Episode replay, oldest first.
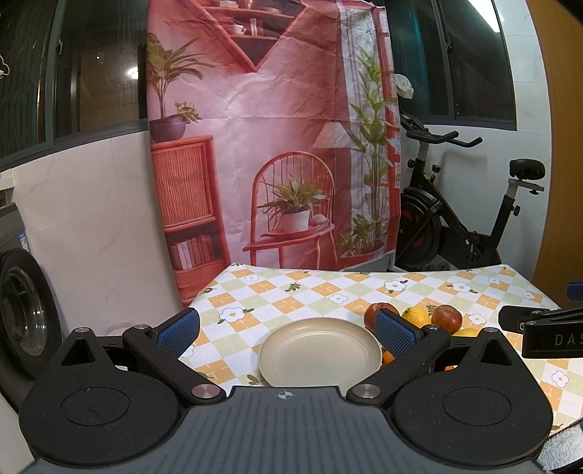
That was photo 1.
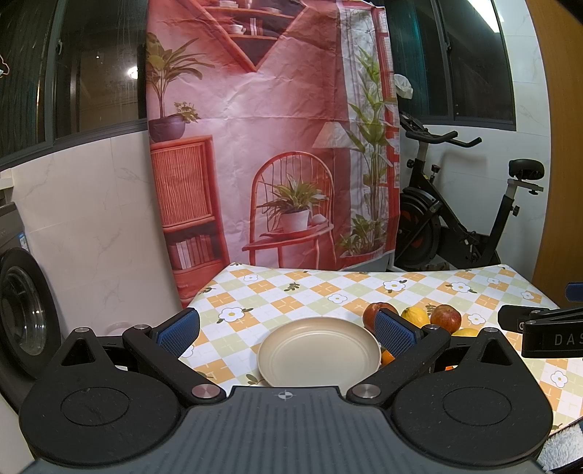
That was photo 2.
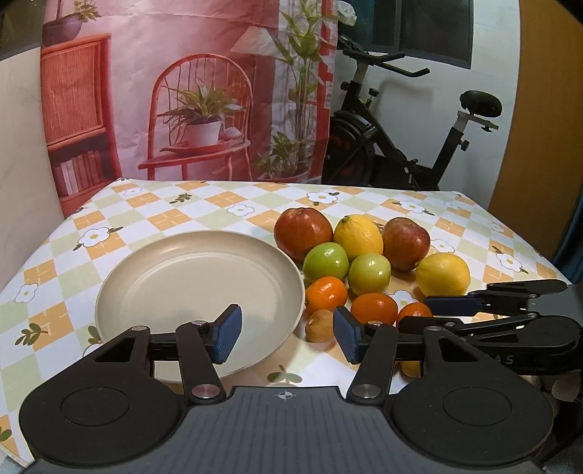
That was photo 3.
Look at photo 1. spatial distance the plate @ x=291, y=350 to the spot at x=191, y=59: 93.3 cm
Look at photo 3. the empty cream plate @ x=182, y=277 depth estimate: 27.4 cm
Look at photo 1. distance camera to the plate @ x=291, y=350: 44.6 cm
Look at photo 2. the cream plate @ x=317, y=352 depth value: 44.1 cm
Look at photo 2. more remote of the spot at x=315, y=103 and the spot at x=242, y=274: The spot at x=315, y=103
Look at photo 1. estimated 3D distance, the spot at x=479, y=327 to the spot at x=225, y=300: 57.0 cm
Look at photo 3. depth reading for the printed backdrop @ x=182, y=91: 72.9 cm
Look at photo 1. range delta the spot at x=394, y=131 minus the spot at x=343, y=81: 24.8 cm
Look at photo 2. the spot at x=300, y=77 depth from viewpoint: 96.7 cm
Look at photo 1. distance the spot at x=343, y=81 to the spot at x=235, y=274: 98.2 cm
